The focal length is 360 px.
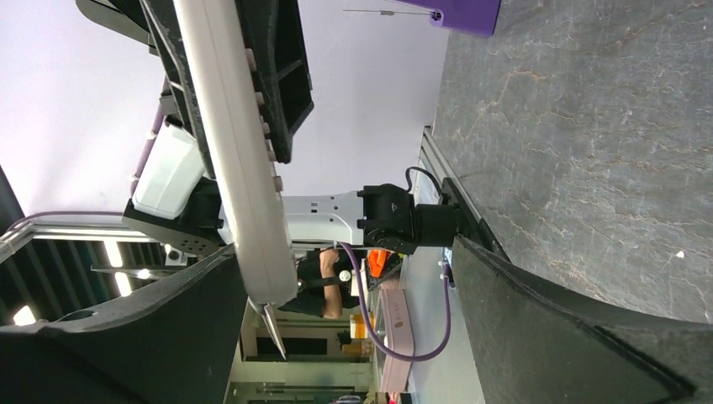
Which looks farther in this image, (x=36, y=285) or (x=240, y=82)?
(x=36, y=285)

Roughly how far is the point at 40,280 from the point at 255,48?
134.22 inches

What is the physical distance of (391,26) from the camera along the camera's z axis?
67.2 centimetres

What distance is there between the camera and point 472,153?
50.9 centimetres

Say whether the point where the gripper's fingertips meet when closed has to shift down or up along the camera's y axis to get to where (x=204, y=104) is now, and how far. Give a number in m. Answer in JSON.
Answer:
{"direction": "up", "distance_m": 0.046}

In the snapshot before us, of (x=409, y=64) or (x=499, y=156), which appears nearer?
(x=499, y=156)

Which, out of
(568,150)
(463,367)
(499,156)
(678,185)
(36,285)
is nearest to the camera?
(678,185)

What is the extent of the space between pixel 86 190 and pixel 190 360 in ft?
3.06

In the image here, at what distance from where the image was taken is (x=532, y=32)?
0.36 m

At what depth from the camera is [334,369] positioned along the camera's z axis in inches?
172.43

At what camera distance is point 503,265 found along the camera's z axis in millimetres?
107

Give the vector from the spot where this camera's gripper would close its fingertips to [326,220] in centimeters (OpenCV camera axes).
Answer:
(-3.6, 0.6, 33.6)

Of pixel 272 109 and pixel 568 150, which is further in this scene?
pixel 568 150

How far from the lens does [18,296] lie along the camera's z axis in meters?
2.47

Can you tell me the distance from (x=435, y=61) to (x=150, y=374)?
729mm

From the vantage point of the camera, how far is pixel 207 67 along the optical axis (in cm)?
10.3

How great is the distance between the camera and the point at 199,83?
0.10 m

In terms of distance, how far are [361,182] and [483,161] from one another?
398mm

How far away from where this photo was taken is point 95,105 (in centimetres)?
73.1

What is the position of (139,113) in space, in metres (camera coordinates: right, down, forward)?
(-0.442, -0.184, 0.742)

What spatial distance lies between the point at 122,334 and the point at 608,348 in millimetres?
83

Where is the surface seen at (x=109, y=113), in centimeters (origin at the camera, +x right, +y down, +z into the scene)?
(-50.3, -18.3, 74.0)

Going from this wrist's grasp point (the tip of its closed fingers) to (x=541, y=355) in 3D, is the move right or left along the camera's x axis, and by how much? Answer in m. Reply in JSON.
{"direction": "right", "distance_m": 0.042}

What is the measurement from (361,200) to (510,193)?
7.55 inches

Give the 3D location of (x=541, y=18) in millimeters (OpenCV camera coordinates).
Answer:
(179, -176, 346)

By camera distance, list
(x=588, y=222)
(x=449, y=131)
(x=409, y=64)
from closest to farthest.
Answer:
(x=588, y=222), (x=449, y=131), (x=409, y=64)

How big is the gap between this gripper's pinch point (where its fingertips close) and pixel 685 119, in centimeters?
20.2
